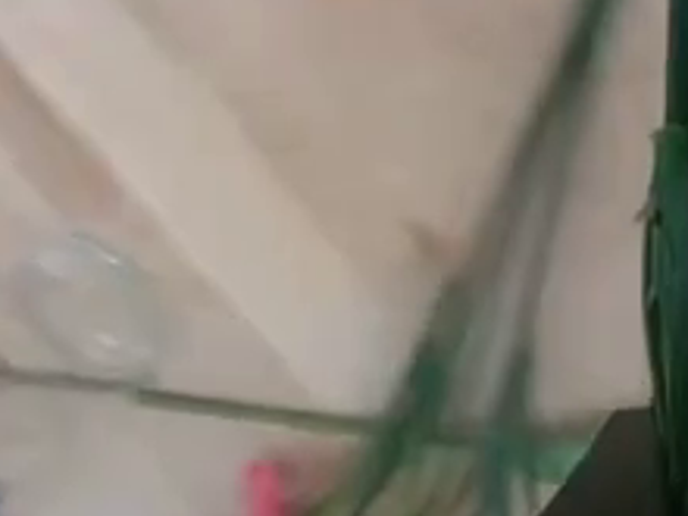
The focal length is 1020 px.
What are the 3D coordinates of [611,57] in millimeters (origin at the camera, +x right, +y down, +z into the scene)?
(69, -52, 255)

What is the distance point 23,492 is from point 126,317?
4.55 inches

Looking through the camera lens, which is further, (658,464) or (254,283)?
(254,283)

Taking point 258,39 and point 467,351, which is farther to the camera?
point 467,351

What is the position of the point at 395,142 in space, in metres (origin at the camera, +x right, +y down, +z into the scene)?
(0.016, -0.033, 0.292)

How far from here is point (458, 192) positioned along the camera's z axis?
0.293m

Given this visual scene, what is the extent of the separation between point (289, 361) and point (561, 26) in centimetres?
15.1

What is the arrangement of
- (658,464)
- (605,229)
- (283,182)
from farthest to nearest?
(283,182)
(605,229)
(658,464)

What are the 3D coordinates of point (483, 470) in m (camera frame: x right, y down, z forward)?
(0.047, 0.071, 0.337)

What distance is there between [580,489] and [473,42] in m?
0.202

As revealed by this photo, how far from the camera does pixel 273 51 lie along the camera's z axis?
0.291 metres

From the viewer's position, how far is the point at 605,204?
10.90 inches

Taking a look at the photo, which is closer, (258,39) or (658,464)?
(658,464)

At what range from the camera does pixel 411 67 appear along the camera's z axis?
278 mm

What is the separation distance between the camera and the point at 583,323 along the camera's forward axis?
0.984 feet

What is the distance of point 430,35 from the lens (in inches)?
10.68

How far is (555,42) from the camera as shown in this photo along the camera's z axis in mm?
259

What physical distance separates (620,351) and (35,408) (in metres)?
0.222

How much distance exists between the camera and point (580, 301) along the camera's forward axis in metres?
0.296

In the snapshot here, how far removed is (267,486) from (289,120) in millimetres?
144

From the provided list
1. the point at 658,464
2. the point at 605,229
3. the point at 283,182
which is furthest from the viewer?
the point at 283,182

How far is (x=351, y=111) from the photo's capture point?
0.292 m

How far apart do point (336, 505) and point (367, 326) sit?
0.249 ft
